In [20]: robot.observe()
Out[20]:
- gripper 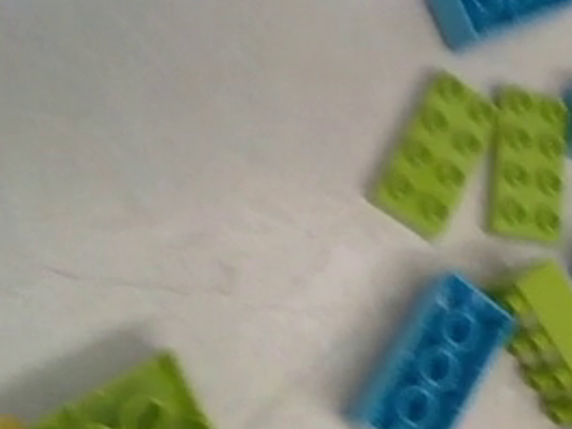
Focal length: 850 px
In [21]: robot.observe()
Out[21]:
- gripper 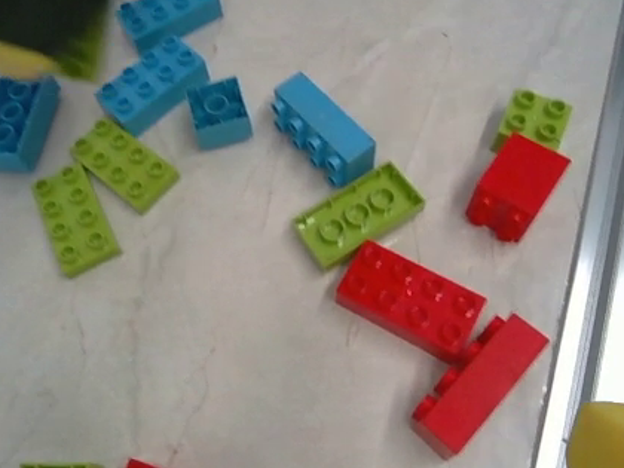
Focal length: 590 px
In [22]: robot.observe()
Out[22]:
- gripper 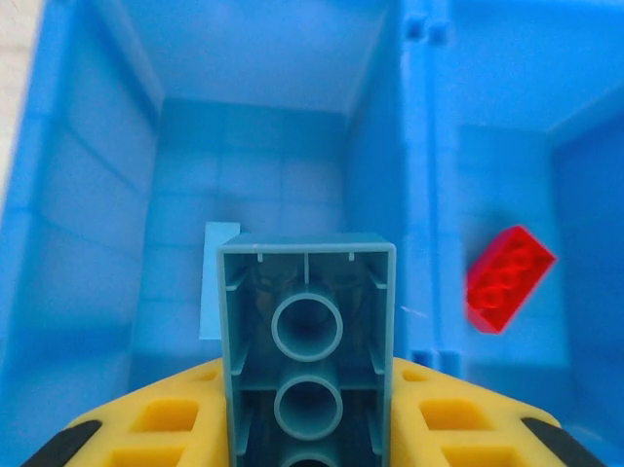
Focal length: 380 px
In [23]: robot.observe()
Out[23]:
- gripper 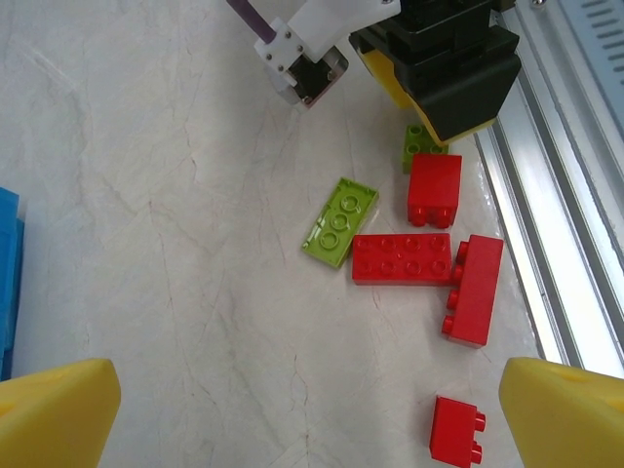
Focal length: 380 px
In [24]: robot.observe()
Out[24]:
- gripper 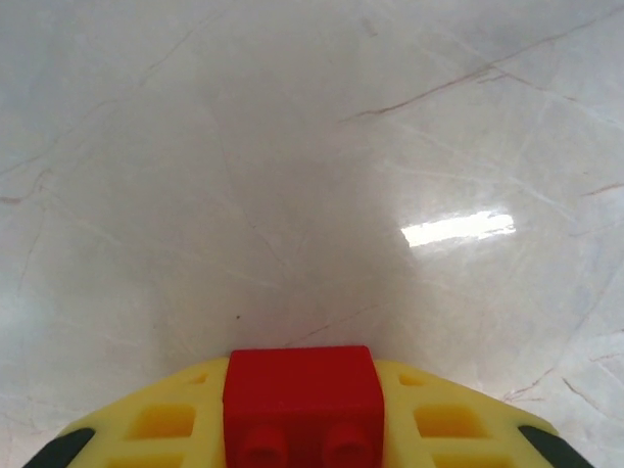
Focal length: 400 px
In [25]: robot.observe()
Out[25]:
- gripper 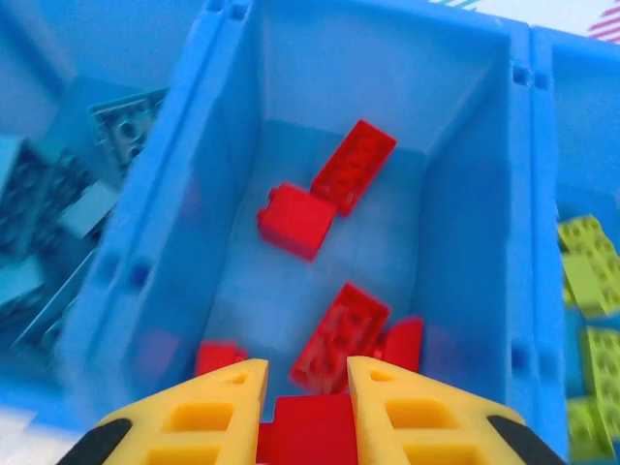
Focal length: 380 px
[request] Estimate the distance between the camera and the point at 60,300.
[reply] 8.4 inches
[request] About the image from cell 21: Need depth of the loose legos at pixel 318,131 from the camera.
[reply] 12.0 inches
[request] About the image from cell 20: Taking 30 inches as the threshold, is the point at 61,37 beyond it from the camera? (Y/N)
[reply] N
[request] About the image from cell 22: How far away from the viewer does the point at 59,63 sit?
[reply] 5.6 inches
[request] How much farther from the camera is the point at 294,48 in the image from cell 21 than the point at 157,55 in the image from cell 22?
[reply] 6.4 inches
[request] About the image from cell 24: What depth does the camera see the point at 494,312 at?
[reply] 3.7 inches
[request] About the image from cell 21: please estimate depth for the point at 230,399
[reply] 11.1 inches
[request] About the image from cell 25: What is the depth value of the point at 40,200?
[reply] 8.6 inches
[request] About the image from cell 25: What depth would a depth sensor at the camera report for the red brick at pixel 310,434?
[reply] 2.8 inches
